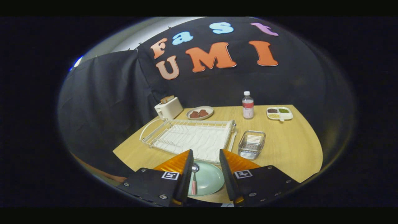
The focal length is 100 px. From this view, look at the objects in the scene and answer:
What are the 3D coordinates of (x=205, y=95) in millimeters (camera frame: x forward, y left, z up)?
(830, -24, 201)

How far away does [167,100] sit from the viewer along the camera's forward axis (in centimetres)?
74.7

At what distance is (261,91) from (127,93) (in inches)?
49.44

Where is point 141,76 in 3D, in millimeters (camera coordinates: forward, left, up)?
(926, 694, 513)

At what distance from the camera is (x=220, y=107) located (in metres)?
0.775

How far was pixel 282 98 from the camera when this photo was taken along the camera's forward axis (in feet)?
1.860

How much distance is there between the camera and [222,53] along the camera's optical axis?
57.9 cm

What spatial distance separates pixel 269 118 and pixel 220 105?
16.19 inches

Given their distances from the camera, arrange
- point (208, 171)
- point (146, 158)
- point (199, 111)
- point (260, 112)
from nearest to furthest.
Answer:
point (208, 171) → point (146, 158) → point (260, 112) → point (199, 111)

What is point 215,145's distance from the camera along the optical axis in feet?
1.312

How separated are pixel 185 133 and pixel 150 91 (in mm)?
828

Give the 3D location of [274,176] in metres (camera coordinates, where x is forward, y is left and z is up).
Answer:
(0.052, -0.060, -0.057)

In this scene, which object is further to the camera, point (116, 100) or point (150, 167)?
point (116, 100)

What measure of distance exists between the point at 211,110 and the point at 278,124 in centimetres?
45.4

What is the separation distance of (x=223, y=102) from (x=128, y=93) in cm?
98.7

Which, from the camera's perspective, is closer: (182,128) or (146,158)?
(146,158)

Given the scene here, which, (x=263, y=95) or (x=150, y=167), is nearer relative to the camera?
(x=150, y=167)

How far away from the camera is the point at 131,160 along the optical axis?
0.421 meters

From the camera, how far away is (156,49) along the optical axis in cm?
72.0

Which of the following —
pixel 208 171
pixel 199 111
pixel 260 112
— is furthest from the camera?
pixel 199 111

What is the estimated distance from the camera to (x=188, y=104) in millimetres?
955

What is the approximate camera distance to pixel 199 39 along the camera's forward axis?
22.00 inches

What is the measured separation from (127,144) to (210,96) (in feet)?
2.636
